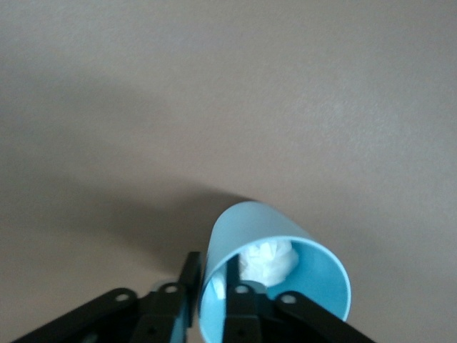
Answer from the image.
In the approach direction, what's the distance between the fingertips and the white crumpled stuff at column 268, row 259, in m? 0.018m
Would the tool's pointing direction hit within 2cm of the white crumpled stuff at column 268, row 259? Nope
